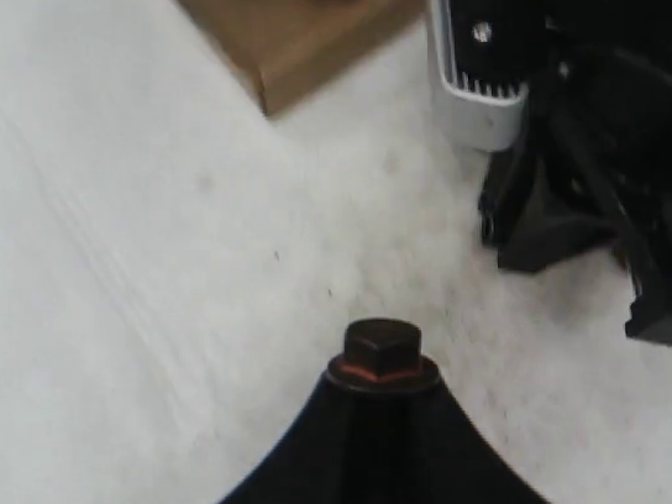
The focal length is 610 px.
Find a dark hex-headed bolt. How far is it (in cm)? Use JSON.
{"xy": [381, 346], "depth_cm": 10.1}
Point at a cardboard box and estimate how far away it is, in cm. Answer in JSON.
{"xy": [287, 35], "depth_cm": 44.0}
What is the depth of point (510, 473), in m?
0.082
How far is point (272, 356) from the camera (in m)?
0.342
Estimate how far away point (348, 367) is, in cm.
11.0
